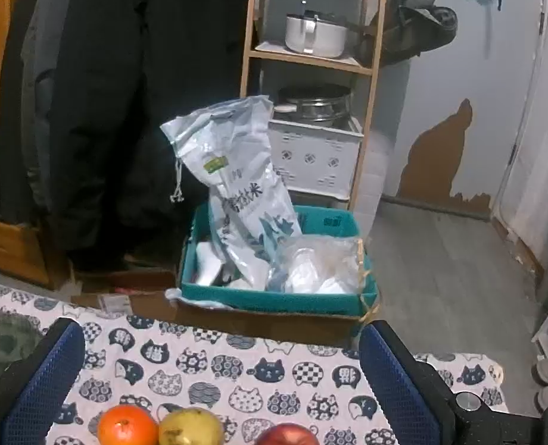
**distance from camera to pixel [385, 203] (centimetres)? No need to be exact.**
Depth: 177 cm.

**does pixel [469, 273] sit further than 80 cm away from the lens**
Yep

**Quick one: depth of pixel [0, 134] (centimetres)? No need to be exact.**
It's 62 cm away.

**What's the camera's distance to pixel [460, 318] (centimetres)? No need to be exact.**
Maybe 114 cm.

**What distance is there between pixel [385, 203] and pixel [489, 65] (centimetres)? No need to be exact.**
My estimate is 87 cm.

